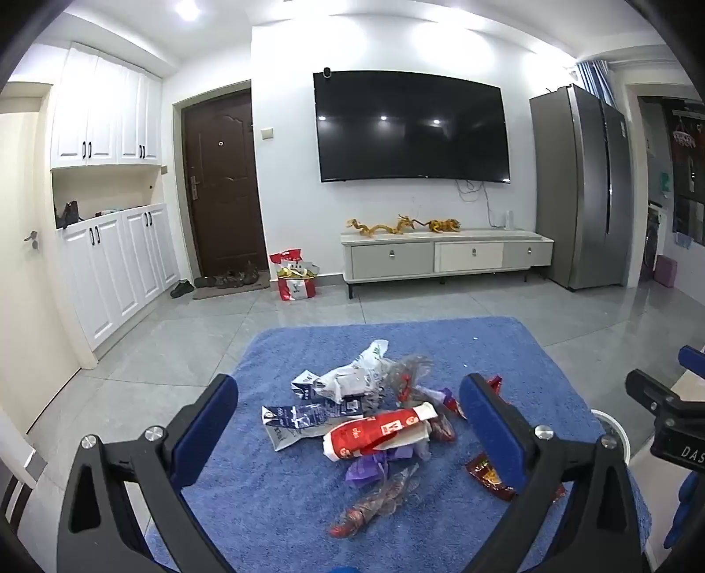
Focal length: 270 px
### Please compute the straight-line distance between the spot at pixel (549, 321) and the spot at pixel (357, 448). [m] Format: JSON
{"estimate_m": 1.65}

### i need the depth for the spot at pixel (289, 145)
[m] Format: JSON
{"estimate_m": 1.76}

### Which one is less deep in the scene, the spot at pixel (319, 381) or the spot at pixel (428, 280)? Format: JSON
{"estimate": "spot at pixel (319, 381)"}

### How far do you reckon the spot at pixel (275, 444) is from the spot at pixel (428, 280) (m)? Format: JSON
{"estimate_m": 1.99}

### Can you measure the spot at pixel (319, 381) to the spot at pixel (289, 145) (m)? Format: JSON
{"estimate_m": 1.94}

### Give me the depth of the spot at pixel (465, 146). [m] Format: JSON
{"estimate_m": 1.73}

